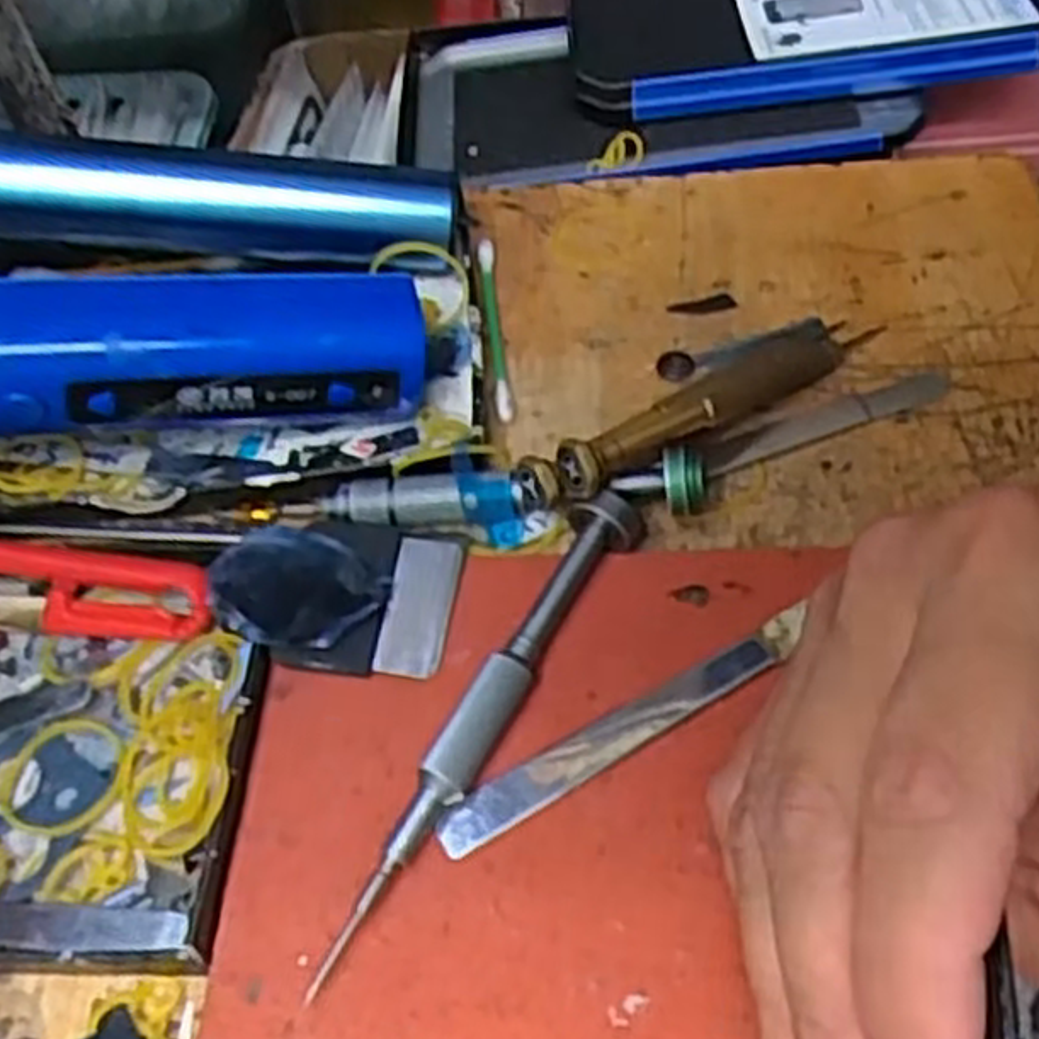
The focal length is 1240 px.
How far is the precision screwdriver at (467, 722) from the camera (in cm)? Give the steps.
Edge pixels: (633, 504), (305, 994)
Real size parallel to the image plane ≈ 13.2 cm
Apparent size = √((633 - 305)² + (994 - 504)²) = 590 px
Depth = focal length · real size / apparent size = 1240 · 13.2 / 590 = 27.7 cm
